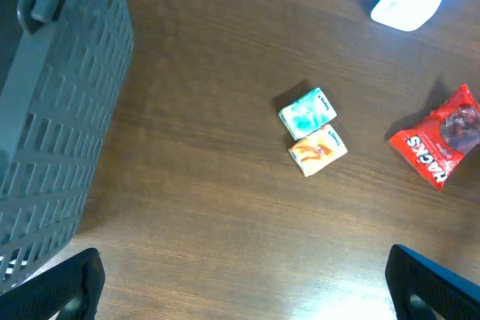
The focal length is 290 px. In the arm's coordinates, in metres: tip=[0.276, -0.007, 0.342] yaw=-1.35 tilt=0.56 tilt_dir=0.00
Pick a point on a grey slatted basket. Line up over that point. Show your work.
Grey slatted basket: pixel (36, 127)
Spot straight below the gripper: (214, 202)
Gap right in the picture ≈ -0.146 m
Gap up in the picture ≈ 0.069 m
Picture right, in the arm's axes = (cos(yaw), sin(yaw)) = (cos(-1.35), sin(-1.35)) = (0.219, -0.976)
Picture up, in the arm's axes = (-sin(yaw), cos(yaw)) = (0.976, 0.219)
Move = gap right × picture right + gap up × picture up = -0.146 × (0.219, -0.976) + 0.069 × (0.976, 0.219) = (0.035, 0.158) m
New position = tip + move = (0.276, -0.007) + (0.035, 0.158) = (0.311, 0.151) m
Length of the move = √(0.035² + 0.158²) = 0.162 m
Lined up already (within 0.02 m)? 0.162 ≥ 0.02, so no
